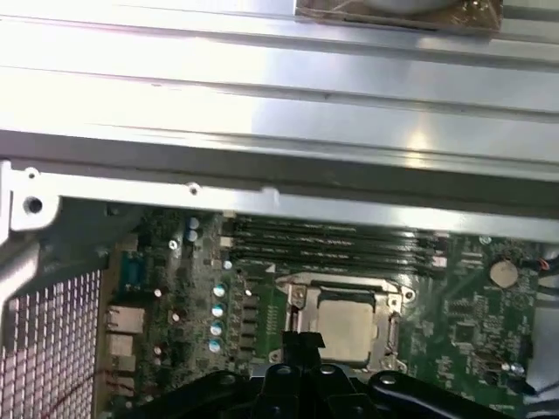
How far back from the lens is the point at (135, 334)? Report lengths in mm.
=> The range from the camera to the point at (135, 334) is 236 millimetres.
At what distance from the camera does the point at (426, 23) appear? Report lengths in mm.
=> The point at (426, 23) is at a depth of 268 millimetres.
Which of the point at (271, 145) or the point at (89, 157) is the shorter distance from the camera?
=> In the depth comparison of the point at (271, 145) and the point at (89, 157), the closer one is the point at (89, 157).
